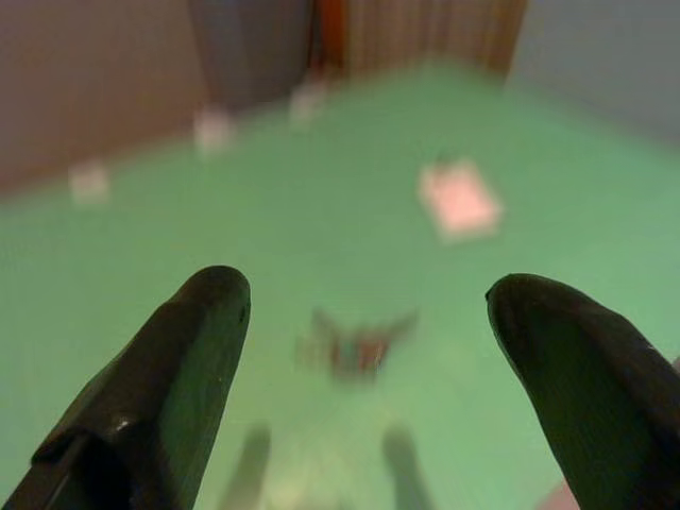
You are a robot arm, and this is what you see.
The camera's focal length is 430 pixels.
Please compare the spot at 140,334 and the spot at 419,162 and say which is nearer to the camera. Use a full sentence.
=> Depth-wise, of the spot at 140,334 and the spot at 419,162, the nearer is the spot at 140,334.
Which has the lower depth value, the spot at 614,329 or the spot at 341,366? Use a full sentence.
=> For the spot at 614,329 versus the spot at 341,366, closer to the camera is the spot at 614,329.
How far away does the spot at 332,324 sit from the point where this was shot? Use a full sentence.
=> The spot at 332,324 lies at roughly 29.0 centimetres from the camera.
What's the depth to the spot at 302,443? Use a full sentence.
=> Seen from the camera, the spot at 302,443 lies at a depth of 23.5 centimetres.
